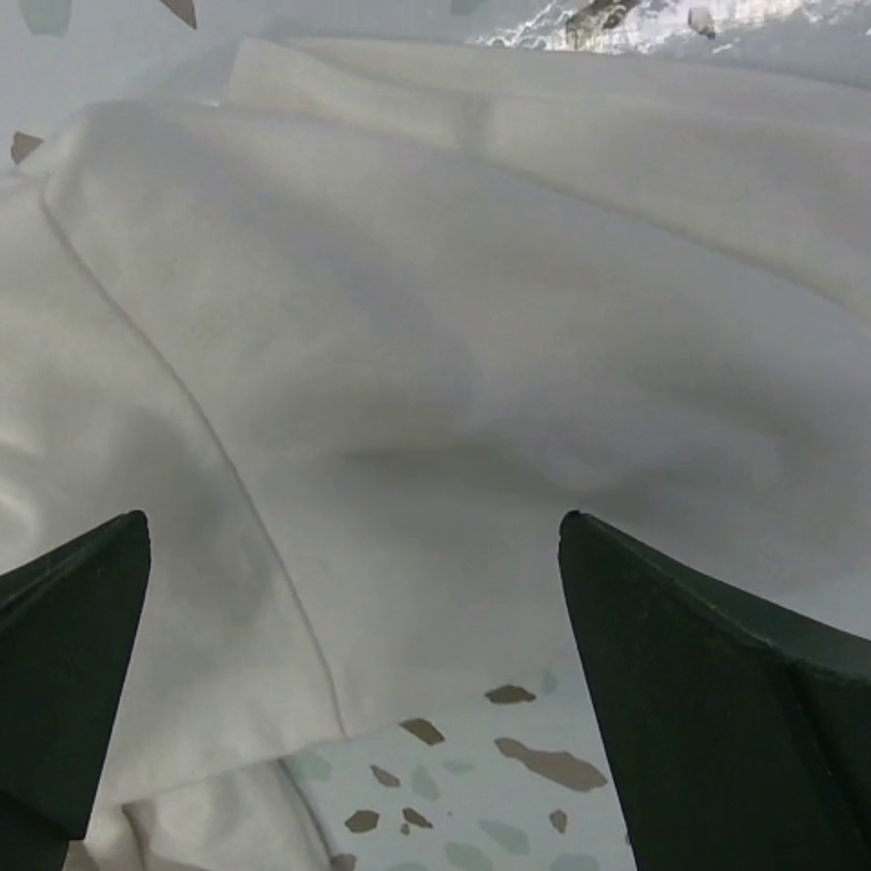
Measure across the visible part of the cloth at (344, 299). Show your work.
True span: about 18.6 cm
Edge pixels: (344, 42), (344, 737)
Span in the image = 737 - 42 = 695 px
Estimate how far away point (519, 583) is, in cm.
18.1
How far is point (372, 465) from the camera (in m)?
0.181
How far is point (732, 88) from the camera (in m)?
0.130
